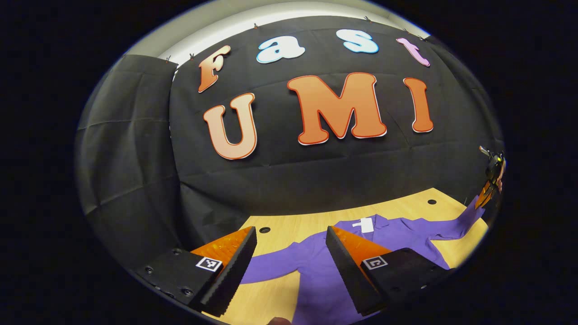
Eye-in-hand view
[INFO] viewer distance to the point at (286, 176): 64.6 centimeters
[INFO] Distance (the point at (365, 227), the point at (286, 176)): 43.4 centimeters
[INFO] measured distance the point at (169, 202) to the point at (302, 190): 76.8 centimeters
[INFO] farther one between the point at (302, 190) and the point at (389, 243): the point at (302, 190)
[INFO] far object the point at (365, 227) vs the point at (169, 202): the point at (169, 202)
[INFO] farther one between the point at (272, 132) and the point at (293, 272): the point at (272, 132)
